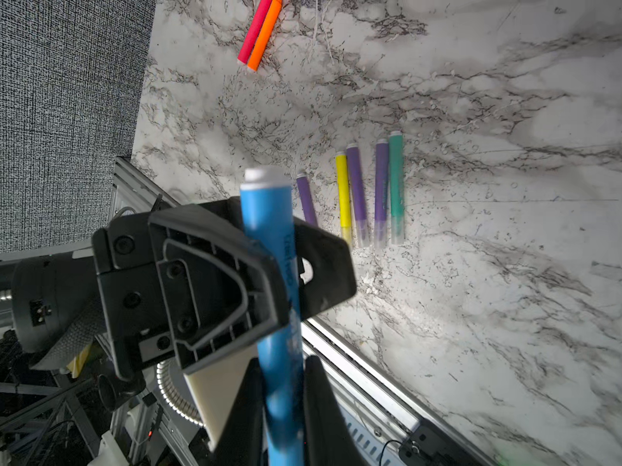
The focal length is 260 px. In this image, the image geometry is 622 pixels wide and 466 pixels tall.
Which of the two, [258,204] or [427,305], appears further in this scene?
[427,305]

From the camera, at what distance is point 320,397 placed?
0.241 ft

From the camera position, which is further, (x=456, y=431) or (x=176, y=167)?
(x=176, y=167)

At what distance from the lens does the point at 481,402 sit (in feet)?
1.11

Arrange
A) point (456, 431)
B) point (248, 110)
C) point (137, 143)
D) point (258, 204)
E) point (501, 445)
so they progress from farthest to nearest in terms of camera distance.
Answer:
point (137, 143)
point (248, 110)
point (456, 431)
point (501, 445)
point (258, 204)

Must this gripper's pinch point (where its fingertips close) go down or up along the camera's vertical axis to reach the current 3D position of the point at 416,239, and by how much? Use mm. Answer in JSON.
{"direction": "up", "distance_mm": 41}

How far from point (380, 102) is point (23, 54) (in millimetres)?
649

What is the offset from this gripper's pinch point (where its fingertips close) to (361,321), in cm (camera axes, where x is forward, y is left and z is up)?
(29.7, -7.9, -7.2)

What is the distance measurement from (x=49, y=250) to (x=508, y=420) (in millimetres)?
954

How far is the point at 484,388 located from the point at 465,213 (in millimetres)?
198

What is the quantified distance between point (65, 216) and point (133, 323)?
0.74 metres

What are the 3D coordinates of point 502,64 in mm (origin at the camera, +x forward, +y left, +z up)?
(287, -198, 165)

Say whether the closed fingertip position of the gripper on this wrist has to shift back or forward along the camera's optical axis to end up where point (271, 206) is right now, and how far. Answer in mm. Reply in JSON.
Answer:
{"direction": "back", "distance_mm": 30}

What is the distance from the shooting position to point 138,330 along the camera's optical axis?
0.368 ft

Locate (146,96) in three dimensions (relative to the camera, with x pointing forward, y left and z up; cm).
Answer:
(55.7, 37.7, 29.1)

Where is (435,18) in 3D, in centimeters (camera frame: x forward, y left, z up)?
(30.6, -14.0, 22.9)

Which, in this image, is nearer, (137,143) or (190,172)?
(190,172)

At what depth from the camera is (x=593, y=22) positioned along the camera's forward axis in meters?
0.26

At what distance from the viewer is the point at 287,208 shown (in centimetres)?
6.8

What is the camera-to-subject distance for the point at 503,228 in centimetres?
30.6

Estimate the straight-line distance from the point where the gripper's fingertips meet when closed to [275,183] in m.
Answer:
0.07

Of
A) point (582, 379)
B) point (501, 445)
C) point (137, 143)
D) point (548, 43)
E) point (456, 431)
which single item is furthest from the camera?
point (137, 143)

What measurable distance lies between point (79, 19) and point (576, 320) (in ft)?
2.93

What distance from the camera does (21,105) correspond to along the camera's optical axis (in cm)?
45.7

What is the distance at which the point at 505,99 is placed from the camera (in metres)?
0.29

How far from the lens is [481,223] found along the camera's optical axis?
1.031 ft

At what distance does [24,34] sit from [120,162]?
27.0 centimetres
